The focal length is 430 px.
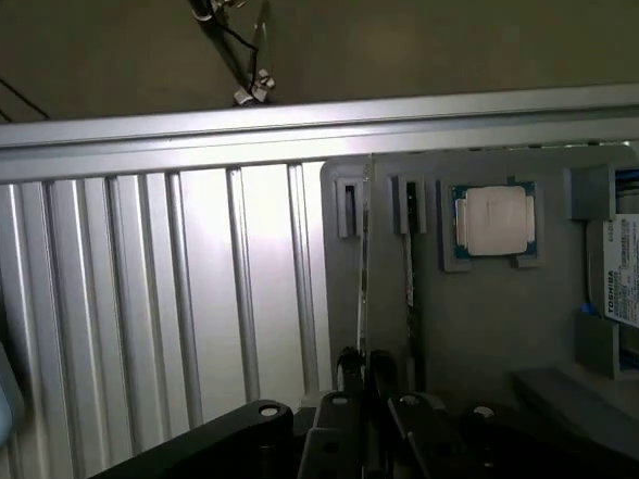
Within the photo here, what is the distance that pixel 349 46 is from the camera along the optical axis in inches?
45.19

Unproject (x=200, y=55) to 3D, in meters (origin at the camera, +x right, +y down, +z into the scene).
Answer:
(-0.320, -0.493, 1.147)

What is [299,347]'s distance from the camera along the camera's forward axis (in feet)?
0.92

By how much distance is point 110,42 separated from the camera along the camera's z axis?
1144 mm

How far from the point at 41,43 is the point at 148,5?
0.987 ft

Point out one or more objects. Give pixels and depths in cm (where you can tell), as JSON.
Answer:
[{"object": "processor", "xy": [495, 221], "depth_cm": 25.3}, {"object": "ram", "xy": [364, 254]}]

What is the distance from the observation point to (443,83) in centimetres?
115.5

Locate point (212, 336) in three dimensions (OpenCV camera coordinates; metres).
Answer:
(-0.070, 0.063, 0.280)

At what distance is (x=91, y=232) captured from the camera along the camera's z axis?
0.28 m

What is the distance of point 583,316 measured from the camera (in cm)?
26.3

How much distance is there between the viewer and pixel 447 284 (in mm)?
267

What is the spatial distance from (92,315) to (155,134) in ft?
0.41

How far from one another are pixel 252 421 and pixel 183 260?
19.9cm

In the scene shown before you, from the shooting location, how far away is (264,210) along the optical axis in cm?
27.7

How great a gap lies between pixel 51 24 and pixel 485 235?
1.33 metres

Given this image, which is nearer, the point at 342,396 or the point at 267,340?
the point at 342,396

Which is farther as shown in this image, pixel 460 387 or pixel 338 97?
pixel 338 97

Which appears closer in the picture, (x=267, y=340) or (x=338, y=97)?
(x=267, y=340)
